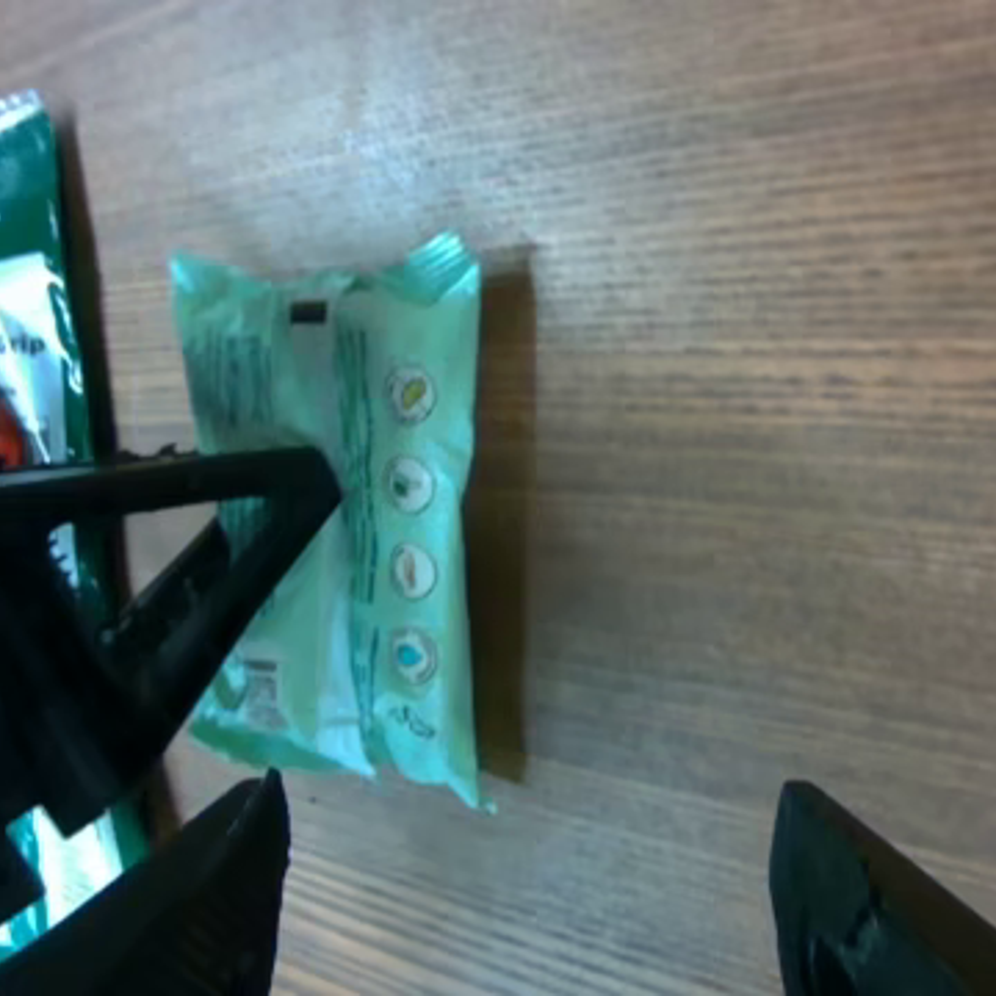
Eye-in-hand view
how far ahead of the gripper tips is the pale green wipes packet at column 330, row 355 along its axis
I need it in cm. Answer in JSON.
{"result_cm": 11.7}
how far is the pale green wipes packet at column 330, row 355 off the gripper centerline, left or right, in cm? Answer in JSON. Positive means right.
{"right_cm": -4.3}
